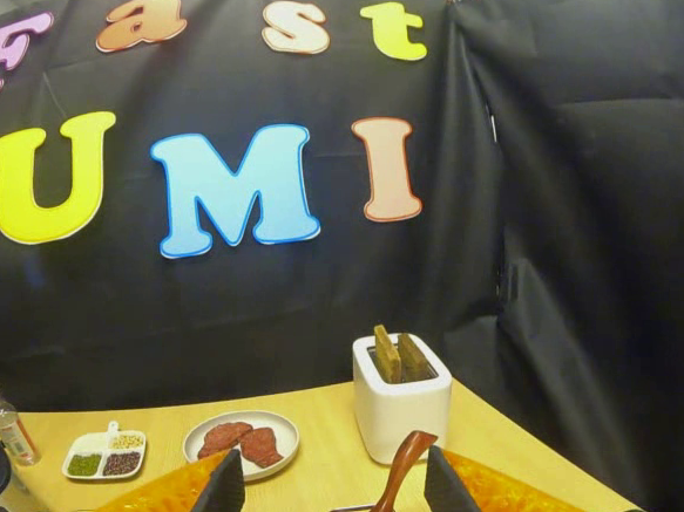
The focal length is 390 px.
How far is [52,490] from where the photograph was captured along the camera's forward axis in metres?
0.355

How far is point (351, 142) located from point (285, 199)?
0.238 meters

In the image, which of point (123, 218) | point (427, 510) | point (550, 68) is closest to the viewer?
point (427, 510)

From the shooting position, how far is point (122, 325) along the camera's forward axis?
703mm

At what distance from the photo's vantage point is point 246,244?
801mm

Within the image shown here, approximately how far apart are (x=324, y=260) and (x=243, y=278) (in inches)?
7.51

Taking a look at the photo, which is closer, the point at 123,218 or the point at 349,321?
the point at 123,218

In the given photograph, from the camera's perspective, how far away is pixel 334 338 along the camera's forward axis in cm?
87.6

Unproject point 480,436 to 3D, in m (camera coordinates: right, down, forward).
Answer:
(0.236, 0.334, 0.531)

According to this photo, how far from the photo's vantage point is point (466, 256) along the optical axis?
3.312 ft

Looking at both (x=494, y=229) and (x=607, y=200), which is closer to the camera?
(x=607, y=200)

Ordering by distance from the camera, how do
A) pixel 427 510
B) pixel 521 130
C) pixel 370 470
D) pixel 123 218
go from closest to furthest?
pixel 427 510 → pixel 370 470 → pixel 123 218 → pixel 521 130

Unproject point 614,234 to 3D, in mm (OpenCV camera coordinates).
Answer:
(643, -81, 725)

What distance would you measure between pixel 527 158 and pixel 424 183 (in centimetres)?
32.0

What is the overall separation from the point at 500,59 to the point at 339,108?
1.875ft

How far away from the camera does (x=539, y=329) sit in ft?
2.961

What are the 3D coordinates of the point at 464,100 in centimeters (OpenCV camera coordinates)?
(37.1, -55.4, 102.8)

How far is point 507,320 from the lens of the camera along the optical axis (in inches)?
38.95

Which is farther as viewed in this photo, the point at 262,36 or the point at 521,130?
the point at 521,130

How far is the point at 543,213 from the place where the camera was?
3.022 feet

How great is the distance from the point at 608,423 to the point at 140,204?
1.264 meters

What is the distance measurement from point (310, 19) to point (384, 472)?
3.935 feet

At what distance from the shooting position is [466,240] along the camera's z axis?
100.9 cm
